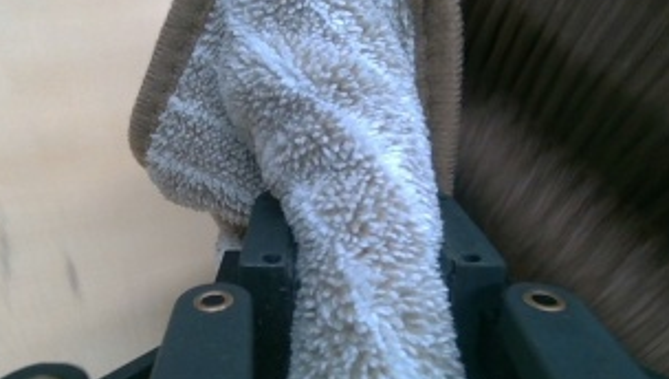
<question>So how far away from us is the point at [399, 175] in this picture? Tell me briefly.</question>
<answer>Estimated at 3.4 inches.</answer>
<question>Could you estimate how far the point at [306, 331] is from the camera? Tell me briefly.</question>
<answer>Depth: 3.0 inches.</answer>
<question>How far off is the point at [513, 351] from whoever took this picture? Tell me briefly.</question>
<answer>About 2.7 inches.</answer>
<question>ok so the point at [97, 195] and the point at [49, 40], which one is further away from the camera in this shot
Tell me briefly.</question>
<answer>The point at [49, 40] sits farther back.</answer>
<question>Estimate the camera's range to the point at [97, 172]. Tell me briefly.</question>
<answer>7.7 inches from the camera.</answer>
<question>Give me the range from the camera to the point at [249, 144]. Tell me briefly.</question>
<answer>The camera is 4.0 inches from the point at [249, 144].</answer>
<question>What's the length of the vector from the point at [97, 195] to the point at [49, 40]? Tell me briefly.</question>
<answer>Looks like 4.5 inches.</answer>
